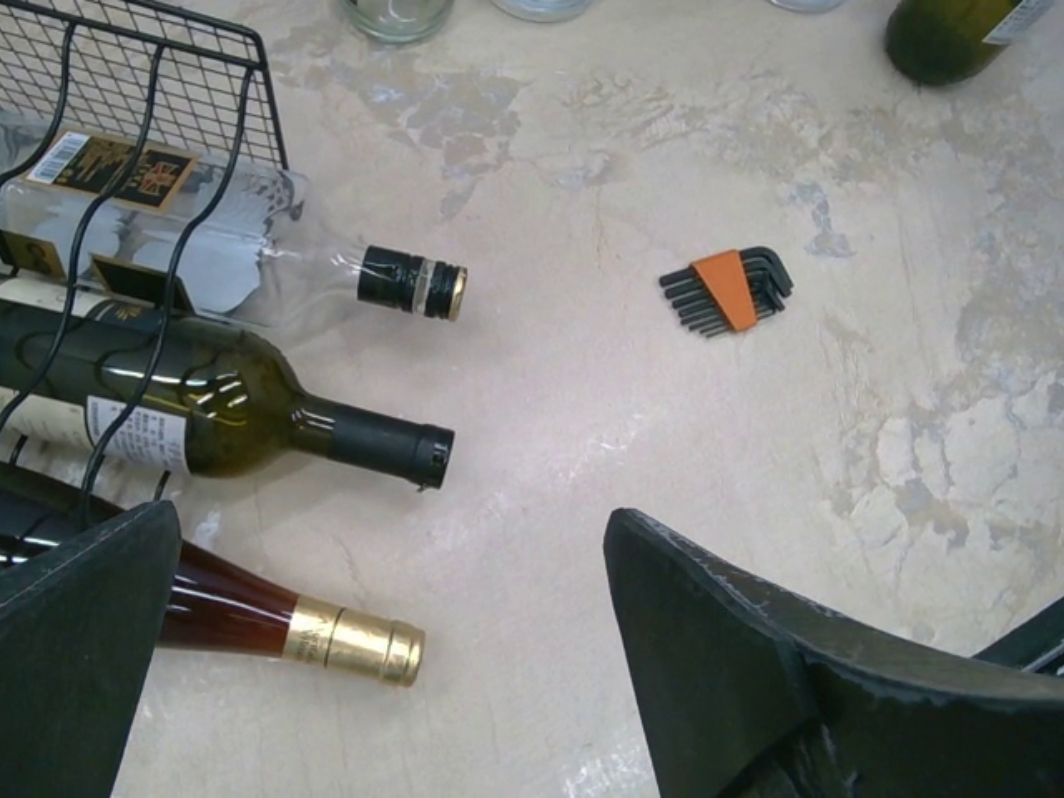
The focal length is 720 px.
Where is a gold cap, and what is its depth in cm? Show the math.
Location: (361, 644)
Edge pixels: (290, 626), (419, 658)
Size in pixels = √((419 − 290)² + (658 − 626)²) = 133 px
Actual size ≈ 6.0 cm
Distance from the camera = focal length × actual size / size in pixels = 720 × 6.0 / 133 = 32.5 cm
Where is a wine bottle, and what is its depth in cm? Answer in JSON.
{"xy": [228, 411], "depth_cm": 32.3}
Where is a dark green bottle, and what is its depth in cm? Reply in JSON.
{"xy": [948, 34], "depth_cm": 46.0}
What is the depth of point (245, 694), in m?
0.361
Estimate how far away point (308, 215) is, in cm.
36.2
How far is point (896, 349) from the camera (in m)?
0.447
